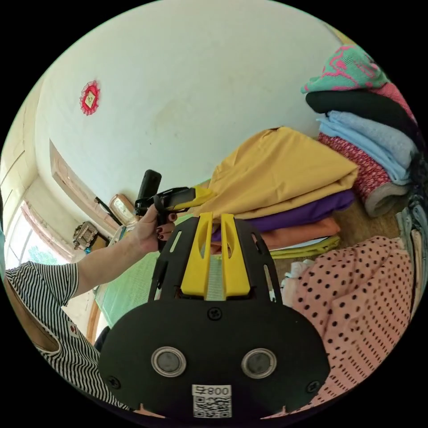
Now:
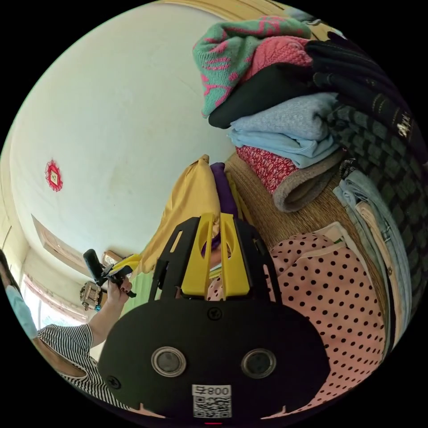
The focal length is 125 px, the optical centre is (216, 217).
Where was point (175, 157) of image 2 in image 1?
[246, 116]
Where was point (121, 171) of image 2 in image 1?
[176, 108]
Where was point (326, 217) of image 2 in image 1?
[390, 233]
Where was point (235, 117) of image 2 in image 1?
[341, 108]
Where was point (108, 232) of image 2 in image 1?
[129, 173]
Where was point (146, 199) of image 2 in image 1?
[190, 149]
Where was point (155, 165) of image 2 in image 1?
[220, 115]
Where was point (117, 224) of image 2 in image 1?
[143, 166]
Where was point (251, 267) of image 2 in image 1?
on the gripper
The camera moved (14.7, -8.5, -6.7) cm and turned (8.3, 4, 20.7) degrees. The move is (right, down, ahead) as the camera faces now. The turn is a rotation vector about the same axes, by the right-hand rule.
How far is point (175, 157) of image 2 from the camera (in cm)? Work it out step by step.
Match in image 1: (246, 116)
Lens distortion: too large to triangulate
Depth by eye ~ 56.6 cm
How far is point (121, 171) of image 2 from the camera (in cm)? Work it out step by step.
Match in image 1: (176, 108)
Lens distortion: too large to triangulate
Depth by eye ~ 53.8 cm
